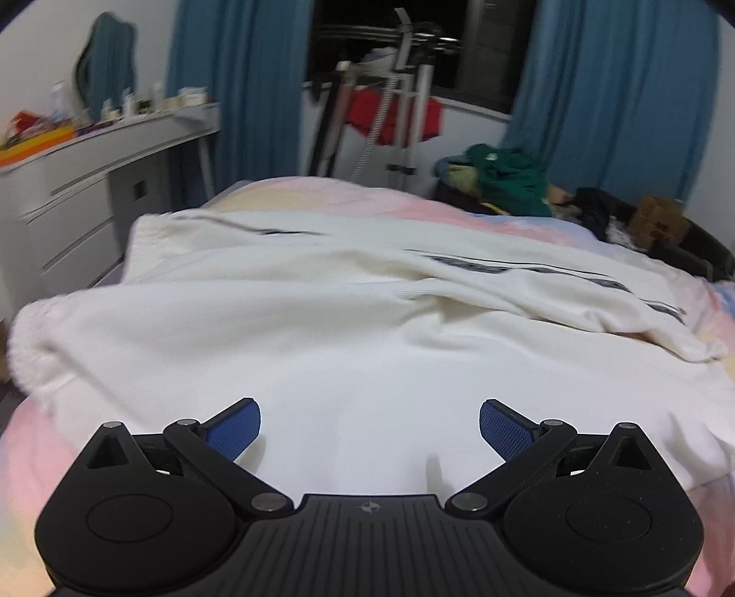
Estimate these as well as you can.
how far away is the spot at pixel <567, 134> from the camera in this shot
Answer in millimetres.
Roughly 1434 mm from the viewpoint.
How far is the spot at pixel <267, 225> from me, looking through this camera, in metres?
The camera is 0.436 m from the spot at pixel <267, 225>.
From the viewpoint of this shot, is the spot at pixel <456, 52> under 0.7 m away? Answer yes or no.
No.
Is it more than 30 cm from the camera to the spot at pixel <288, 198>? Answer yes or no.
Yes.
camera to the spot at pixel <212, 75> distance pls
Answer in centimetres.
Roughly 142.4 cm from the viewpoint.
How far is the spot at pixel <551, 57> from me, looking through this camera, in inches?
Looks like 46.3 in.
